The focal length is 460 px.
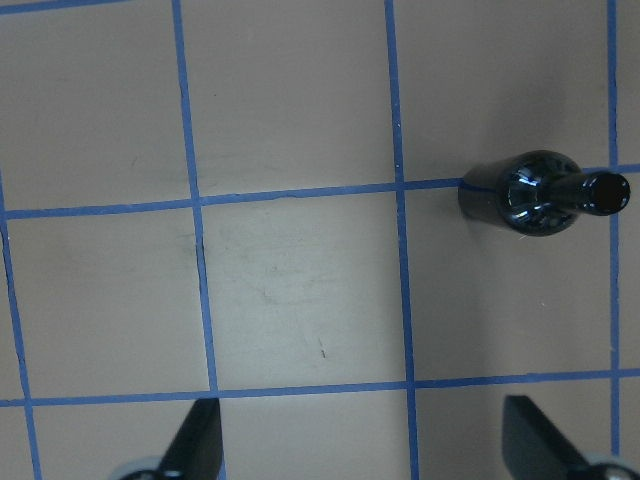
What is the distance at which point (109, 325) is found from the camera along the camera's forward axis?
0.572 metres

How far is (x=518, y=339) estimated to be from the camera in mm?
551

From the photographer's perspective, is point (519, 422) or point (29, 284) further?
point (29, 284)

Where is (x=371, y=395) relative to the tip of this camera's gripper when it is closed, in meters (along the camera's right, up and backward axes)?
(0.046, -0.133, -0.405)

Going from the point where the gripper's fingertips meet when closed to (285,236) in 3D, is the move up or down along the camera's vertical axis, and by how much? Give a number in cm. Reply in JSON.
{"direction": "up", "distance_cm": 6.2}

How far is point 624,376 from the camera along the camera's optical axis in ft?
1.802

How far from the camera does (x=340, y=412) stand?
1.869 feet

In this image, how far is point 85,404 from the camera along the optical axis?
584mm

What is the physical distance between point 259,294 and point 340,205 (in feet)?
0.477

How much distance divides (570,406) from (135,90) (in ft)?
2.102

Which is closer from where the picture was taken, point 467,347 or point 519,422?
point 519,422

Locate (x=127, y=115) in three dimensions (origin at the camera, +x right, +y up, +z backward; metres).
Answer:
(-0.232, 0.146, -0.546)

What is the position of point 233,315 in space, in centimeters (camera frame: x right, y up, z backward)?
(-11.1, -9.3, -56.4)

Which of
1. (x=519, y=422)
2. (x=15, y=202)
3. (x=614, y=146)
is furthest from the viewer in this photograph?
(x=15, y=202)

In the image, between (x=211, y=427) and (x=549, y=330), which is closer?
(x=211, y=427)

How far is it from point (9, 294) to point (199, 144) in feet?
1.002

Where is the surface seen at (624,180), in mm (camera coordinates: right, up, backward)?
(186, 36, -285)

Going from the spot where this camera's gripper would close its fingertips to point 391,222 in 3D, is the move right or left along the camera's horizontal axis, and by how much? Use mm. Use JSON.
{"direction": "right", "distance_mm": 67}

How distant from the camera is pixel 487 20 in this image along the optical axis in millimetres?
517

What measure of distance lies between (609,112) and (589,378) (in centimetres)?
31.2

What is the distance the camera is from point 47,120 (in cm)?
55.0

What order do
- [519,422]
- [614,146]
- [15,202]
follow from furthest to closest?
[15,202], [614,146], [519,422]

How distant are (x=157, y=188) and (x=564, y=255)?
48.6 cm

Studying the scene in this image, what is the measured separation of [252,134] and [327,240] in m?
0.152

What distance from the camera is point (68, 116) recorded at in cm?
54.9

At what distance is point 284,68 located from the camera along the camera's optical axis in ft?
1.746

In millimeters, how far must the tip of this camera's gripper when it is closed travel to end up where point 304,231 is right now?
397
